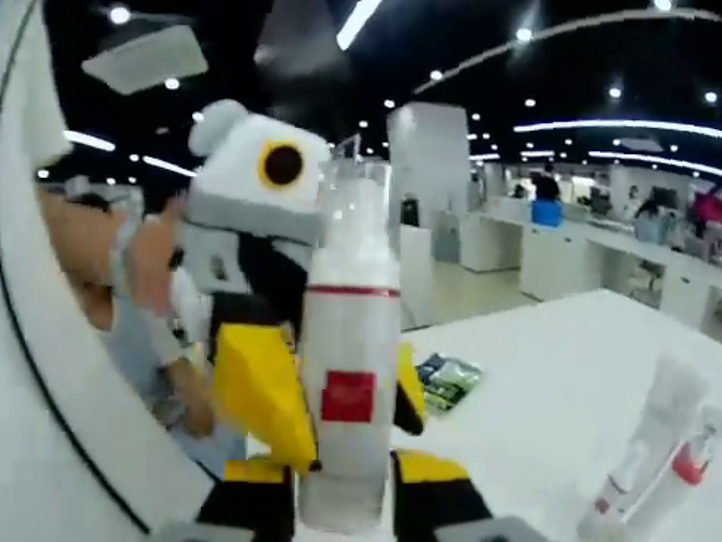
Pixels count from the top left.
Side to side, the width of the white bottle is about three centimetres.
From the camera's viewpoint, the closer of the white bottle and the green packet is the white bottle.
